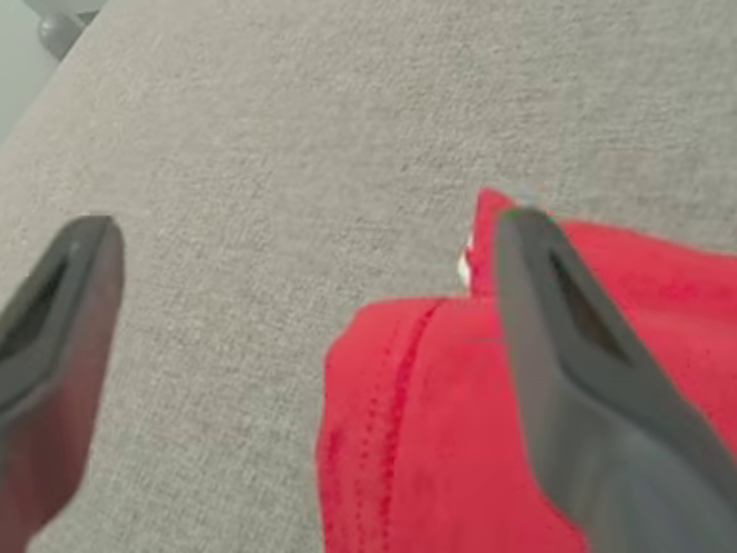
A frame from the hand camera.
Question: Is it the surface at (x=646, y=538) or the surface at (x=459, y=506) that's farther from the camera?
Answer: the surface at (x=459, y=506)

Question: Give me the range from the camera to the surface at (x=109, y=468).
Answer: approximately 0.282 m

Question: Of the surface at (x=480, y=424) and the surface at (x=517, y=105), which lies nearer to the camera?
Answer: the surface at (x=480, y=424)

